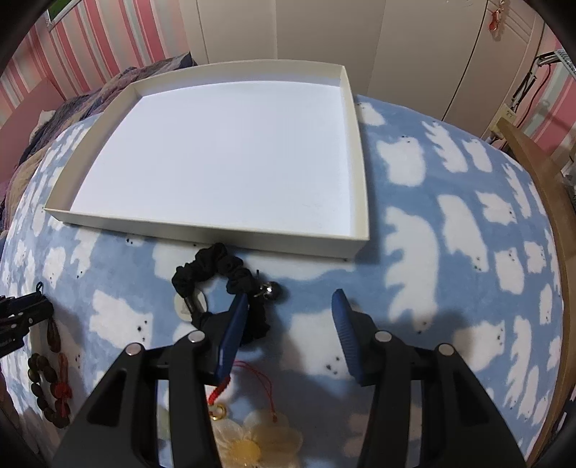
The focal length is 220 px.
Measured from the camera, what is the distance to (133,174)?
0.183 m

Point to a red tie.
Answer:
(62, 390)

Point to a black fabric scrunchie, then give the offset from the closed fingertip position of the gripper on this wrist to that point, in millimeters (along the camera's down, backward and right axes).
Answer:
[212, 274], offset (-11, -11, -51)

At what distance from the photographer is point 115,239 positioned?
154 millimetres

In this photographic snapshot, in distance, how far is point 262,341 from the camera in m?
0.129

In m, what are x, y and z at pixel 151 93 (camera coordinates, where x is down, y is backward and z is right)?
(-0.227, -0.246, -0.217)

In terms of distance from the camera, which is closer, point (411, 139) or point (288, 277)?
point (288, 277)

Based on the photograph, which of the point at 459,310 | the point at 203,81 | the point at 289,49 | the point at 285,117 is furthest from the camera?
the point at 289,49

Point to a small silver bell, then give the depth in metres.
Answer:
[270,292], 0.135 metres

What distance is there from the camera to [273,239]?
0.418 feet

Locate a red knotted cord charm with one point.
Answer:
(215,394)

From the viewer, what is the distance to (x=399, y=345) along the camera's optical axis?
0.219 feet

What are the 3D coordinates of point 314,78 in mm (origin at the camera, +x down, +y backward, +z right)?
(-204, -232, 33)

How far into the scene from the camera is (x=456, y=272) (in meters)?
0.140

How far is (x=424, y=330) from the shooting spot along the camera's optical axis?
126 mm

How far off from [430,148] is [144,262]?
0.979 feet

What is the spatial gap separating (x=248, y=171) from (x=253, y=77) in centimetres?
16.6

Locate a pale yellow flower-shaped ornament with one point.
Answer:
(259, 439)

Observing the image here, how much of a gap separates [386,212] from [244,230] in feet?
0.367

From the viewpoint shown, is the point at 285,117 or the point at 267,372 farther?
the point at 285,117

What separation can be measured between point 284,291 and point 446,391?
11.2 centimetres

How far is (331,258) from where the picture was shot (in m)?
0.150
